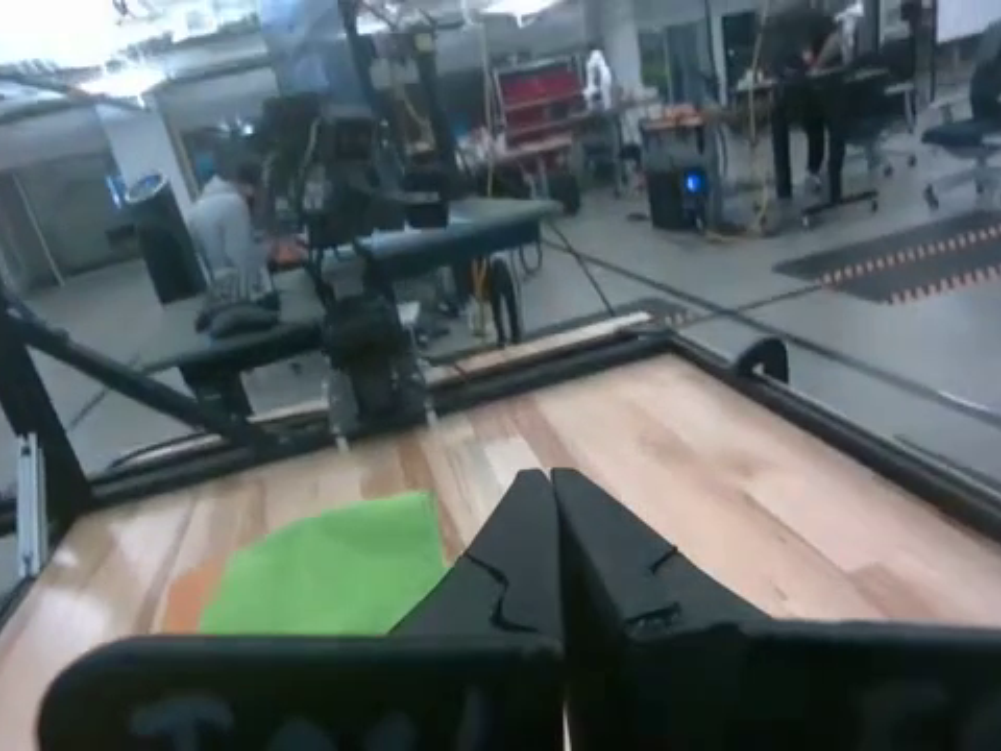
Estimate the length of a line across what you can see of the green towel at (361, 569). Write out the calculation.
Physical size: about 13.9 cm
Edge pixels: (214, 597), (441, 554)
Apparent size = sqrt((441 - 214)^2 + (597 - 554)^2) = 231 px
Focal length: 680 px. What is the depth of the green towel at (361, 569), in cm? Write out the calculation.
Depth = focal length * physical size / apparent size = 680 * 13.9 / 231 = 40.9 cm
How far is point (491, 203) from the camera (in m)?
1.44
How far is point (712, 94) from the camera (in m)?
4.69
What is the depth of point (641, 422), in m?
0.69
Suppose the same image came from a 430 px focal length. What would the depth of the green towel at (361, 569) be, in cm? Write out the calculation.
Depth = focal length * physical size / apparent size = 430 * 13.9 / 231 = 25.9 cm
